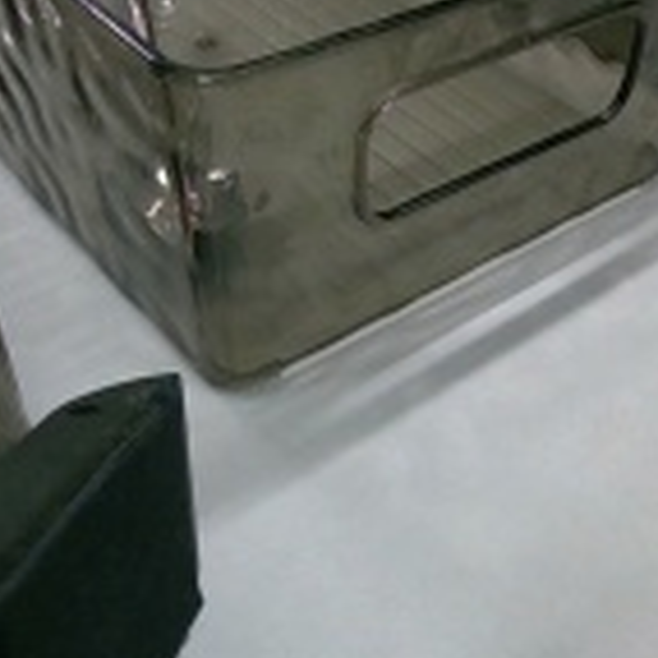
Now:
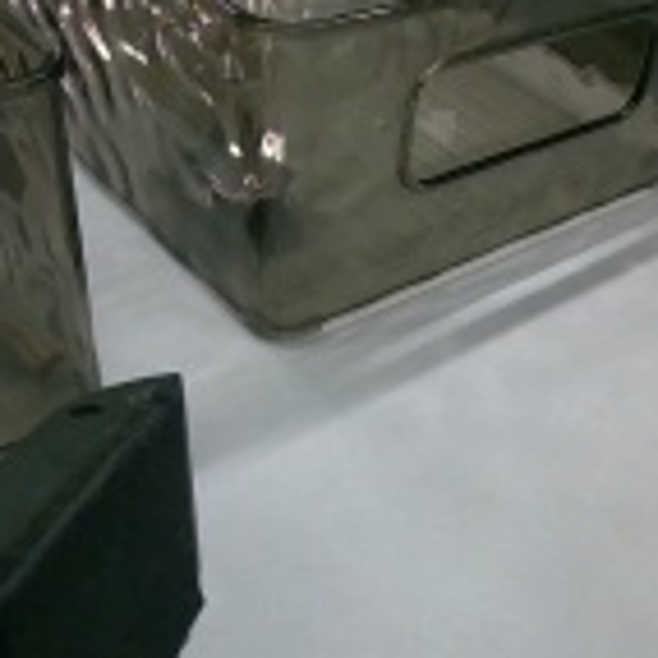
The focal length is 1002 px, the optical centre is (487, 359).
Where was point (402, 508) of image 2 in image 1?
[366, 587]
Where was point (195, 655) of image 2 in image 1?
out of view
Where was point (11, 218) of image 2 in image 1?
out of view
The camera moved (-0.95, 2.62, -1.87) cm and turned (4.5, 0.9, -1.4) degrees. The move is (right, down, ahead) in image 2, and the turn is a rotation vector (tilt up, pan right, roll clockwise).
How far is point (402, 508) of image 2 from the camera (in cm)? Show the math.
Same point in image 1: (366, 587)
Lens distortion: small
Without the rotation = (366, 587) rotated by (-4.5, -0.9, 1.4) degrees = (341, 669)
Disparity in y = 669 − 508 = 161 px
Pixels from centre = 669 − 359 = 310 px
Depth = (focal length × move down − pixels from centre × move ahead) / disparity = (1002 × 2.62 − 310 × (-1.87)) / 161 = (2625.24 − (-579.7)) / 161 = 3204.94 / 161 = 19.9 cm
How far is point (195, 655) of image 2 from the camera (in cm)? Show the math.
Same point in image 1: out of view, so can't triangulate
Depth ≈ 16.8 cm
